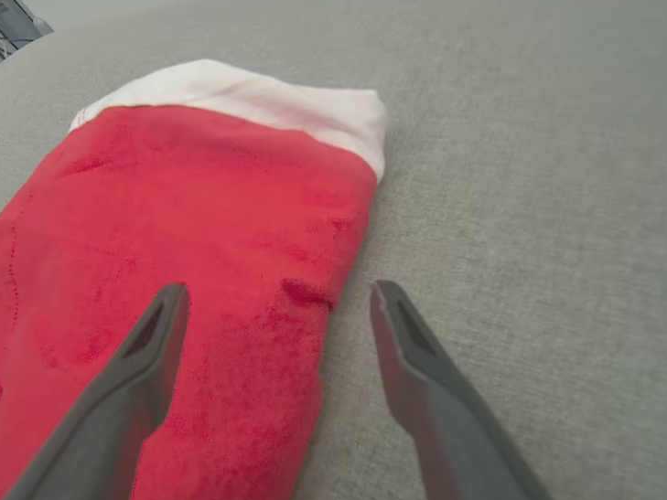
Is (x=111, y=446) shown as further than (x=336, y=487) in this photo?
No

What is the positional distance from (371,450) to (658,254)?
97 millimetres

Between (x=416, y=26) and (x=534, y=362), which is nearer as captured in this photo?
(x=534, y=362)

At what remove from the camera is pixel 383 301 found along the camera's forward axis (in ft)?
0.331

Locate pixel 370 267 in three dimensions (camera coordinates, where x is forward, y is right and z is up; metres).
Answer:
(0.161, 0.012, -0.006)

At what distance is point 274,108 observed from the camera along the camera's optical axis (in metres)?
0.160

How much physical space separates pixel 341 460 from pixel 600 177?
0.119 metres

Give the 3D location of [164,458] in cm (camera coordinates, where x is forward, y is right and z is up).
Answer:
(11.1, -4.2, -5.2)

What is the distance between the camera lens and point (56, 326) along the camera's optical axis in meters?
0.135

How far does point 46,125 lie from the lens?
32.8 cm

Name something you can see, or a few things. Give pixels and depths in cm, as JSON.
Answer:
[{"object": "garment", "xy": [183, 256], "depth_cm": 13.8}]

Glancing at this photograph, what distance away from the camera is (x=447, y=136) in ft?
0.600

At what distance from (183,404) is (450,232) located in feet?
0.329

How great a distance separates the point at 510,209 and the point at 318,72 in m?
0.132

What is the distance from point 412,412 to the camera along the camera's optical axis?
0.085 metres

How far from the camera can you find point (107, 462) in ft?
0.202

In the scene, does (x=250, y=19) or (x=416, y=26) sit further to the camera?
(x=250, y=19)

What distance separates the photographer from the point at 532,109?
17.8 cm
